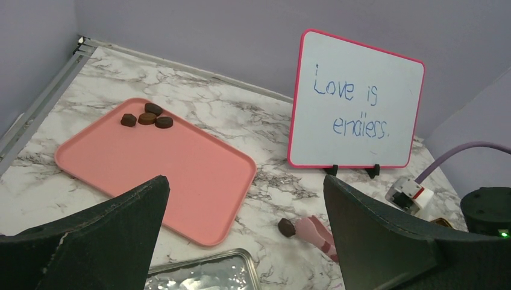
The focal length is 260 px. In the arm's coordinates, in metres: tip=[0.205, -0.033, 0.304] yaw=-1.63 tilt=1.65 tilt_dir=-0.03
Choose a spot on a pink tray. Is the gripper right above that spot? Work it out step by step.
Pink tray: at (114, 155)
Going straight down, the gripper lands: below the image
Offset right in the image ≈ -0.147 m
Offset up in the image ≈ 0.223 m
Image right, in the arm's axes = (cos(yaw), sin(yaw)) = (cos(-1.63), sin(-1.63)) = (-0.059, -0.998)
Image up, in the arm's axes = (-sin(yaw), cos(yaw)) = (0.998, -0.059)
Move = offset right × image right + offset up × image up = -0.147 × (-0.059, -0.998) + 0.223 × (0.998, -0.059) = (0.231, 0.134) m
Target = tip + move = (0.205, -0.033) + (0.231, 0.134) = (0.436, 0.101) m
Distance to move = √(0.231² + 0.134²) = 0.267 m
Lined up (within 0.02 m)? 0.267 ≥ 0.02, so no
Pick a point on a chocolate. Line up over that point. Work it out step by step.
Chocolate: at (286, 228)
Going straight down, the gripper lands: below the image
Offset right in the image ≈ 0.177 m
Offset up in the image ≈ 0.143 m
Image right, in the arm's axes = (cos(yaw), sin(yaw)) = (cos(-1.63), sin(-1.63)) = (-0.059, -0.998)
Image up, in the arm's axes = (-sin(yaw), cos(yaw)) = (0.998, -0.059)
Move = offset right × image right + offset up × image up = 0.177 × (-0.059, -0.998) + 0.143 × (0.998, -0.059) = (0.132, -0.185) m
Target = tip + move = (0.205, -0.033) + (0.132, -0.185) = (0.337, -0.218) m
Distance to move = √(0.132² + (-0.185)²) = 0.227 m
Lined up before moving (within 0.02 m)? 0.227 ≥ 0.02, so no
